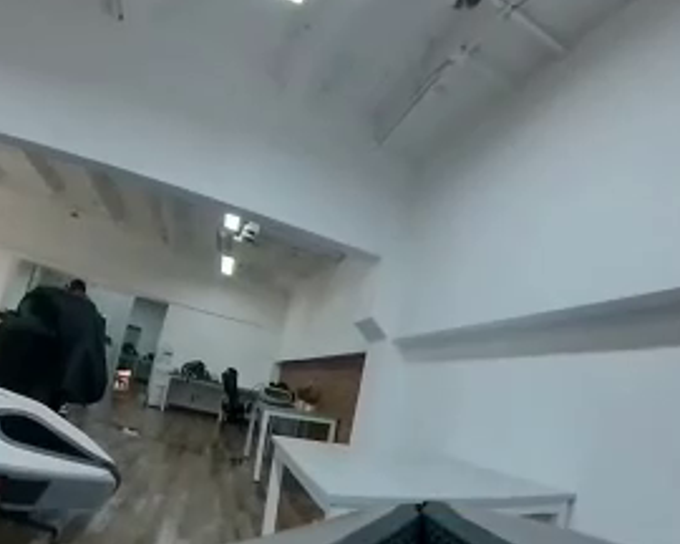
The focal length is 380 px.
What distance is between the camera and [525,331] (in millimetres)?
1707

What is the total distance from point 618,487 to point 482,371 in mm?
1001

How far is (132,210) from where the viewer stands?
6.054 meters

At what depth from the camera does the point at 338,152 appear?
10.299 ft

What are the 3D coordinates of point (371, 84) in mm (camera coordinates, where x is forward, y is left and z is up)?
(2924, -204, 1499)

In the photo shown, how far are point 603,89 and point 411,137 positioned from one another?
177.9 cm

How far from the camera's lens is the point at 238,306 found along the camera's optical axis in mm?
6275

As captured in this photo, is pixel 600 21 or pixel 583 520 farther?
pixel 600 21

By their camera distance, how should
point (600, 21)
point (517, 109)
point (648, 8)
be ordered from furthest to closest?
point (517, 109)
point (600, 21)
point (648, 8)

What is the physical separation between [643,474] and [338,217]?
2.594 m

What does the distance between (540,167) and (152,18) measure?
3.089m

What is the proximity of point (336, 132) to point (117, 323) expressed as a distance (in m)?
5.047

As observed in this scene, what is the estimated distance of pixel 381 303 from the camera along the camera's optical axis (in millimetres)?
2901

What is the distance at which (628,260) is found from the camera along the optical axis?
1.106 meters

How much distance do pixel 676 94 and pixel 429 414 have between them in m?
2.191

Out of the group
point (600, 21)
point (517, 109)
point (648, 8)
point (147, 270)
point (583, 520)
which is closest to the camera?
point (583, 520)

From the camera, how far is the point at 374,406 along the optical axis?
2804 mm

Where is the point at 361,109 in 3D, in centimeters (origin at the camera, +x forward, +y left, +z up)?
(323.2, -14.8, 141.1)

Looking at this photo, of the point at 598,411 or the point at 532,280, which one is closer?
the point at 598,411

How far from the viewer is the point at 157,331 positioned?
6220 mm

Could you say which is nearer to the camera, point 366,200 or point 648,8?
point 648,8

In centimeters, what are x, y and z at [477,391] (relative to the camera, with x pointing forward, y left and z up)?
(191.6, -74.2, -66.0)

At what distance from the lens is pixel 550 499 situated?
109.4cm
